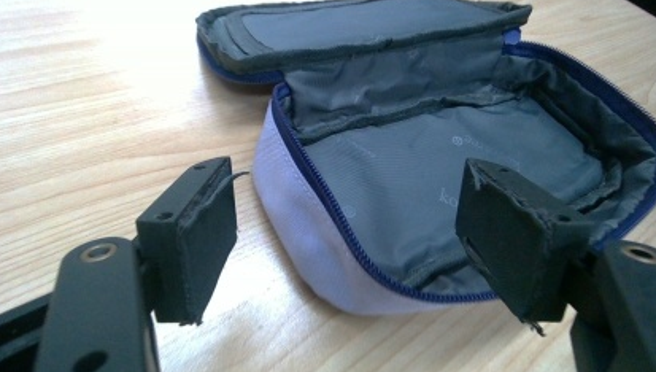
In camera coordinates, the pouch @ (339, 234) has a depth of 0.122 meters.
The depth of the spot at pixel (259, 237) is 0.160 meters.
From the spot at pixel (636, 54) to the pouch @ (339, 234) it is 0.396 meters.
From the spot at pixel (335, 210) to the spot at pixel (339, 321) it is 0.053 meters.
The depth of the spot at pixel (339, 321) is 0.145 meters.
